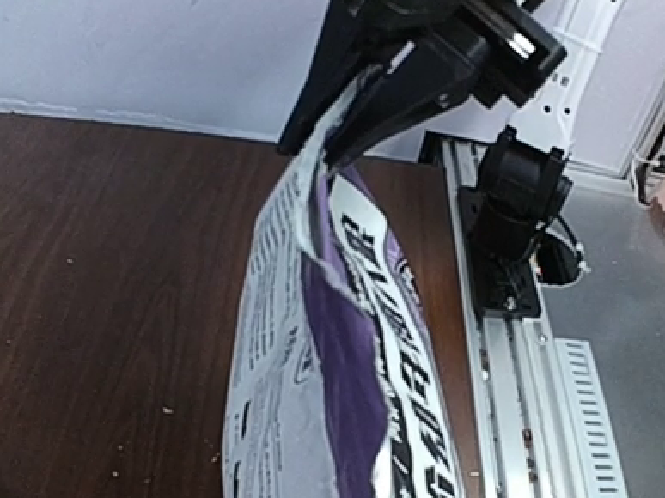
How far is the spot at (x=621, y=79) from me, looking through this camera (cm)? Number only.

67.8

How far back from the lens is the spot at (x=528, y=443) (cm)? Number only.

44.3

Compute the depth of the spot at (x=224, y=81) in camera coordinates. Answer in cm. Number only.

73.2

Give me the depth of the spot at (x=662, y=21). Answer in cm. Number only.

61.6

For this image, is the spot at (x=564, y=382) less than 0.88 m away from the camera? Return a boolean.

true

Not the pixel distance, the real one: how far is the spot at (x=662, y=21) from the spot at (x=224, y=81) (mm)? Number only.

578

